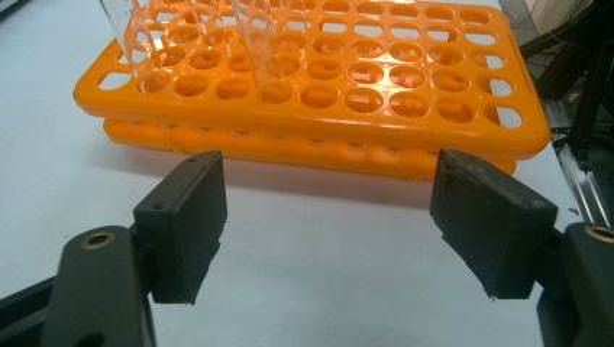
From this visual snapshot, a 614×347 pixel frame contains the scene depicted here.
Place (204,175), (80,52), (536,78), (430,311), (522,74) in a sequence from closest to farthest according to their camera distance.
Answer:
(204,175)
(430,311)
(522,74)
(80,52)
(536,78)

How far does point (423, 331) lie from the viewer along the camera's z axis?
140mm

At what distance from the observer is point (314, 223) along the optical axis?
0.563ft

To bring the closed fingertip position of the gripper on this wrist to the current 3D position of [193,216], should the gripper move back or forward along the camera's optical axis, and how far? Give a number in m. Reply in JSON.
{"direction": "back", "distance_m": 0.033}

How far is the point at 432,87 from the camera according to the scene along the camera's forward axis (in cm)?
16.2

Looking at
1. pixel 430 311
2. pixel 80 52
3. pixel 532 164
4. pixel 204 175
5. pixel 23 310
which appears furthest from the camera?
pixel 80 52

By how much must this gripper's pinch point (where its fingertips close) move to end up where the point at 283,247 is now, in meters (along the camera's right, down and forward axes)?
(-0.021, 0.032, 0.052)

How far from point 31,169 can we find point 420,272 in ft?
0.78

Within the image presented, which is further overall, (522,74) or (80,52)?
(80,52)

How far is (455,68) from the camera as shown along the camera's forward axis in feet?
0.56

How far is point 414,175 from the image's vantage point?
0.17 metres

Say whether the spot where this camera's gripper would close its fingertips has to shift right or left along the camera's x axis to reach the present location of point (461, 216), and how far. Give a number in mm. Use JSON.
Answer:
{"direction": "right", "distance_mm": 35}

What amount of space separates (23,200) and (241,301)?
0.15 metres

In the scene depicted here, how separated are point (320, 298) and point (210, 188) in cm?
8.6

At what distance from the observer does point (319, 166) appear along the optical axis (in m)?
0.18

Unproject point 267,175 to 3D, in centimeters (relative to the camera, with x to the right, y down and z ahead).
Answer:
(-2.4, 0.1, 19.0)

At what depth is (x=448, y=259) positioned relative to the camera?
159mm

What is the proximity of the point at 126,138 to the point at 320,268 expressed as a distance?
135mm

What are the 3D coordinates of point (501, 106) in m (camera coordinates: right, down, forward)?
(0.096, -0.033, 0.154)

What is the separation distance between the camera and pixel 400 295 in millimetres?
149

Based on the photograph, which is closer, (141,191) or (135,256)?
(135,256)

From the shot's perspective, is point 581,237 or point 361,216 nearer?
point 581,237

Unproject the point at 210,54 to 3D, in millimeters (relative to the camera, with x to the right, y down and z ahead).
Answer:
(-56, -70, 184)

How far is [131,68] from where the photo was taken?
174mm

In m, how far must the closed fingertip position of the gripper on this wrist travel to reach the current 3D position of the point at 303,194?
0.07

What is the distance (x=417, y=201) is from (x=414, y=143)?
41 millimetres

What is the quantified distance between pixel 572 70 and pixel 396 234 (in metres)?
1.43
